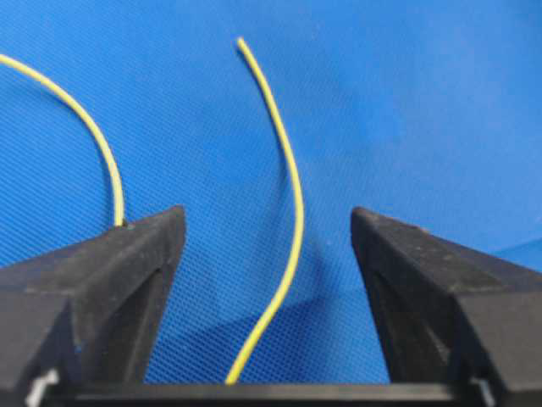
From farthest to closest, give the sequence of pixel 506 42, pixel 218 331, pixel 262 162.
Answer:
pixel 506 42, pixel 262 162, pixel 218 331

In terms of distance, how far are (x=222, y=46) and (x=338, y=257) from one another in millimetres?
74

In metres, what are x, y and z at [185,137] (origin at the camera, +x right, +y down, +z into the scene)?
(-0.021, -0.018, 0.152)

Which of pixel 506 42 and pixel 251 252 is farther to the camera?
pixel 506 42

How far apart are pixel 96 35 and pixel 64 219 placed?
0.059 m

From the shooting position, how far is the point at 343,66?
0.173m

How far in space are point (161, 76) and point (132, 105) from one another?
1.3 centimetres

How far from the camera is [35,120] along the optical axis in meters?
0.147

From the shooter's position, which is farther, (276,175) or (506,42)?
(506,42)

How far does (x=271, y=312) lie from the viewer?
5.28 inches

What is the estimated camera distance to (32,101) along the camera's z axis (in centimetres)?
14.9

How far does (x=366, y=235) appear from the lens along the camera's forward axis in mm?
128

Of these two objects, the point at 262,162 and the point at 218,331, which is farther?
the point at 262,162

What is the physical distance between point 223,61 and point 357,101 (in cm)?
4.3

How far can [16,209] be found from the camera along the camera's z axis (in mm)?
136

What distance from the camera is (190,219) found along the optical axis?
0.146 metres

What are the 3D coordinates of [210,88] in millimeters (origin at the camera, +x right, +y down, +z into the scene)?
(-15, -33, 160)

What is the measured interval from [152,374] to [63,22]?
10.6cm

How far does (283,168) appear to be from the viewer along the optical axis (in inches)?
6.04

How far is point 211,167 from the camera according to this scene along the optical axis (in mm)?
150

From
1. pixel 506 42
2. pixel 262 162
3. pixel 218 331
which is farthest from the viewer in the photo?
pixel 506 42

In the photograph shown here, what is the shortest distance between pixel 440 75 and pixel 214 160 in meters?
0.083

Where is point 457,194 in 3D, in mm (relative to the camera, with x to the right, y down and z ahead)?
(58, -2, 160)
